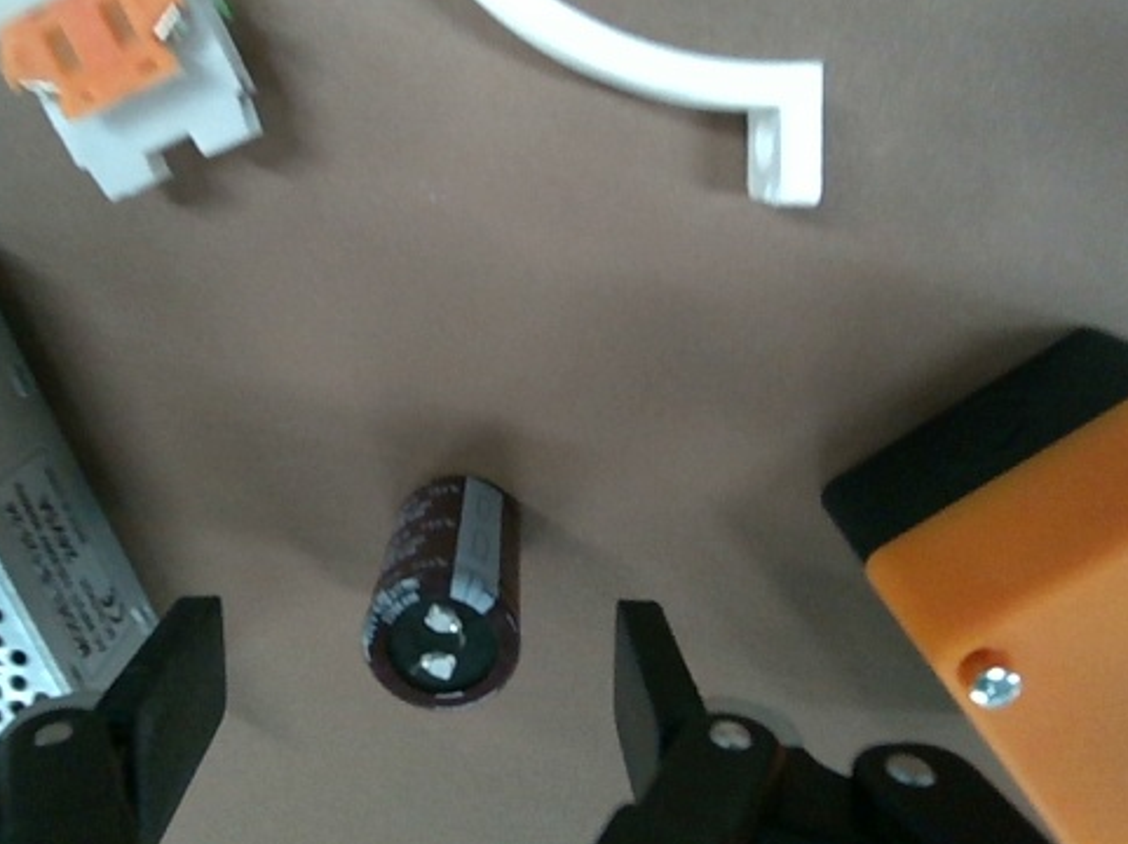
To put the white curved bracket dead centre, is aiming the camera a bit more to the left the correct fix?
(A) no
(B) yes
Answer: A
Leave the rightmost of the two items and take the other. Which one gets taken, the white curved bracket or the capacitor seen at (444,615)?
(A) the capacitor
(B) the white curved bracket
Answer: A
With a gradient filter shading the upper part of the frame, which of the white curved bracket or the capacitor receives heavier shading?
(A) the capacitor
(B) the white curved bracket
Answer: B
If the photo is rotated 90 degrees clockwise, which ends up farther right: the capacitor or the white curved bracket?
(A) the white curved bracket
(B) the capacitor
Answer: A
